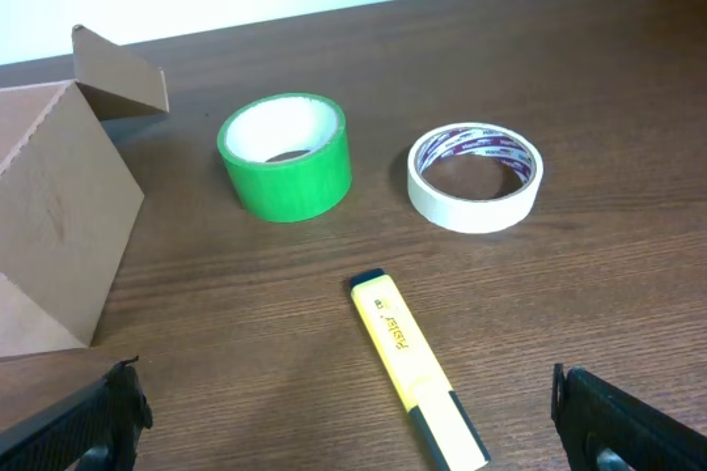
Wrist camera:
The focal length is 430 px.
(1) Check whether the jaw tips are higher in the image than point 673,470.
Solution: yes
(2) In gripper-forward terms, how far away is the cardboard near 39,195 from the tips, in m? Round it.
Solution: about 0.14 meters
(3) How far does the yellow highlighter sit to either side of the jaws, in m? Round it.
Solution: 0.03 meters to the right
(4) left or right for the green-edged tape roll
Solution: left
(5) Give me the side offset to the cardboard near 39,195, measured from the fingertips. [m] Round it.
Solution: 0.17 meters to the left
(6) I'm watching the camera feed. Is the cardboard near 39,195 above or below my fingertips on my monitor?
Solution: above
